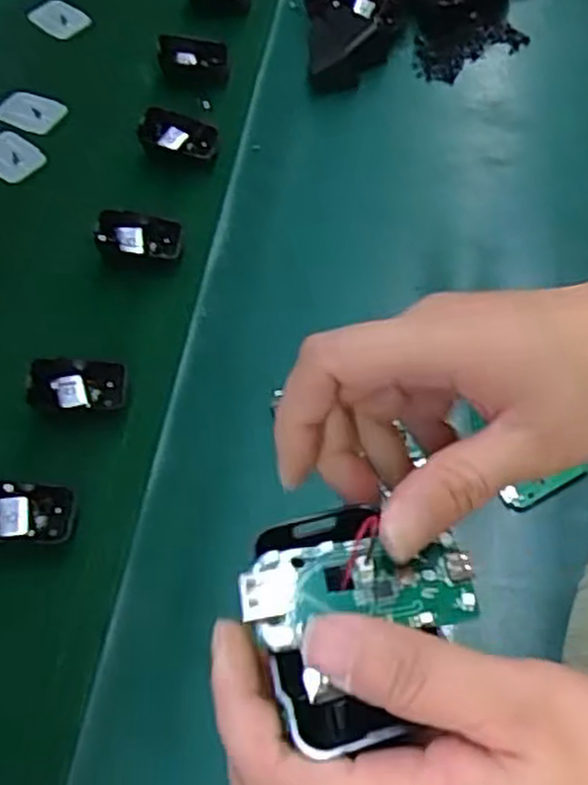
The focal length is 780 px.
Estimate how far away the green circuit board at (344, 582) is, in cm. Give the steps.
Opposite edges: (240, 592), (469, 559)
Real span ≈ 6.4 cm
Span in the image = √((469 - 240)² + (592 - 559)²) = 231 px
Depth = focal length · real span / span in the image = 780 · 6.4 / 231 = 21.6 cm
